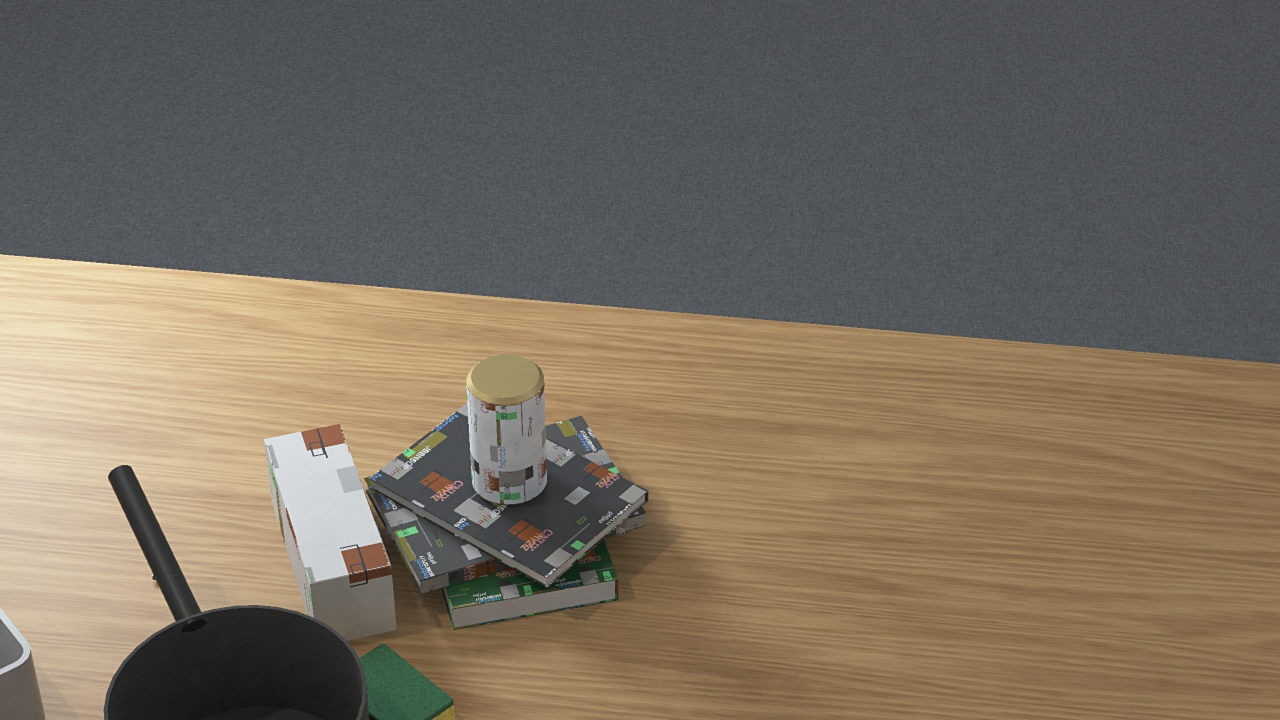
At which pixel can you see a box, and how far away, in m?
(330, 532), 2.104 m

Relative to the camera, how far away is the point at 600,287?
156.69 inches

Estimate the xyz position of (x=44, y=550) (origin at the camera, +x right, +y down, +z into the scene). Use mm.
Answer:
(-526, 168, 2197)

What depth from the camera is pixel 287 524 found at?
2.143 meters

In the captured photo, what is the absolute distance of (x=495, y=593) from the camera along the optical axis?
2119 millimetres

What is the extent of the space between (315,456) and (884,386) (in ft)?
1.827

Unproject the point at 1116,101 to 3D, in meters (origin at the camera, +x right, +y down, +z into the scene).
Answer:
(0.844, -0.458, 4.403)

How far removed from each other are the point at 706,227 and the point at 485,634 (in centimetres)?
205.5

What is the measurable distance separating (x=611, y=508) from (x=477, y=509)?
11.6cm

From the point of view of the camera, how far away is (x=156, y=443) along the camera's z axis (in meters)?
2.309

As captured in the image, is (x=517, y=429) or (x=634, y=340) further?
(x=634, y=340)

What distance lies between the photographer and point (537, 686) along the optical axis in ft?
6.791

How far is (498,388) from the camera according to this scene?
2.096 meters

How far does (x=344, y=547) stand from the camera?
209.0cm

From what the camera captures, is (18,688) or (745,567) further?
(745,567)

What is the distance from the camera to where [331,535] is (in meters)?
2.101

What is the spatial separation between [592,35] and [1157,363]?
7.639 feet
